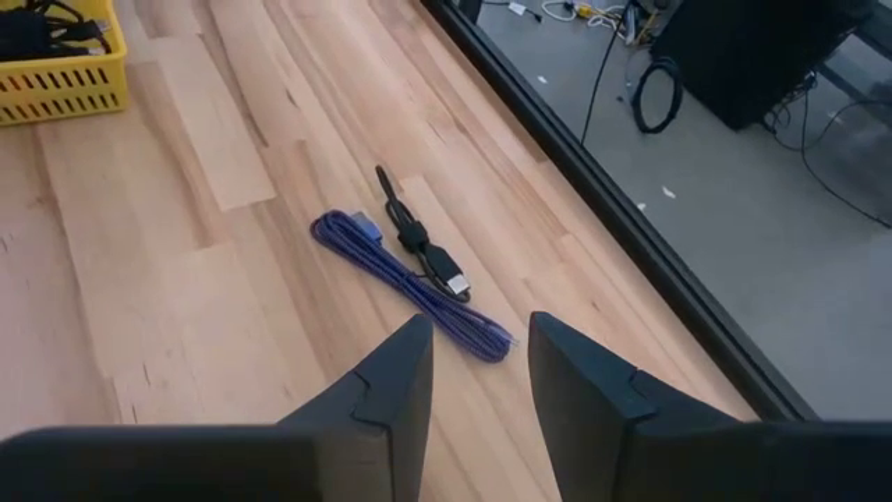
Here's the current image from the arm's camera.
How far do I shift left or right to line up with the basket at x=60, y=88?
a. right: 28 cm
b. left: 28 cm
b
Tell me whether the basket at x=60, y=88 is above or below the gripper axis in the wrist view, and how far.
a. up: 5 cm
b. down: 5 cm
a
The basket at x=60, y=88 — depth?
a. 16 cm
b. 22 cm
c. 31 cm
c
